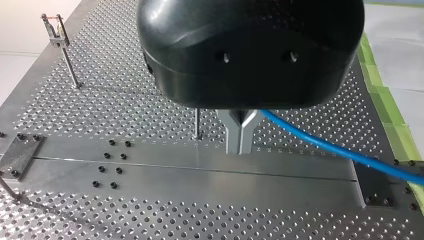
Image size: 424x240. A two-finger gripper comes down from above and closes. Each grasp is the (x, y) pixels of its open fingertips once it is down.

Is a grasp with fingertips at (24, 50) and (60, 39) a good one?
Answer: No

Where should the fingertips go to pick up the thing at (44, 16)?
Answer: [[39, 31], [73, 28]]

